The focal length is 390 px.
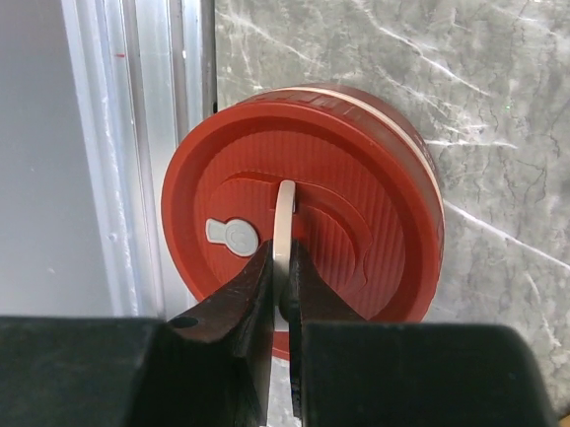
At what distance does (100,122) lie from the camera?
240mm

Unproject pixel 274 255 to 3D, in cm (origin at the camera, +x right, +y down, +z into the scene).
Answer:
(-0.3, 1.4, 12.9)

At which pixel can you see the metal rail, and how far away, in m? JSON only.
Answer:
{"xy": [152, 116], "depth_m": 0.227}

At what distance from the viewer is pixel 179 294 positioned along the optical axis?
10.95 inches

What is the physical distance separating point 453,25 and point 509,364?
0.536ft

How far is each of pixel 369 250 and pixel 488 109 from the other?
84 mm

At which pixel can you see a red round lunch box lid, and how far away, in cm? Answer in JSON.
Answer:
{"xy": [369, 225], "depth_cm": 14.2}

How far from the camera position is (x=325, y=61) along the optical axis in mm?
181

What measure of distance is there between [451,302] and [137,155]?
0.664 ft

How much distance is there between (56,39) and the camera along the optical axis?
0.23 meters

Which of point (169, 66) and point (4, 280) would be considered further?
point (4, 280)

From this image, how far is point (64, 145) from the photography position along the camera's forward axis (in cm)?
25.8

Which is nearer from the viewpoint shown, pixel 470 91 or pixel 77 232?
pixel 470 91

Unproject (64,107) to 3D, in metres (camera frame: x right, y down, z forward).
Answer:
(-0.139, -0.067, 0.246)

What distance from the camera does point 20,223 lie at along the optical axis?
1.008 feet

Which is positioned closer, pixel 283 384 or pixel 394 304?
pixel 394 304

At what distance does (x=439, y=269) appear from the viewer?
0.454ft

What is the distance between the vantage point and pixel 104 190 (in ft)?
0.86

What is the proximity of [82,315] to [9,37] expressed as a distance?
21.2 cm
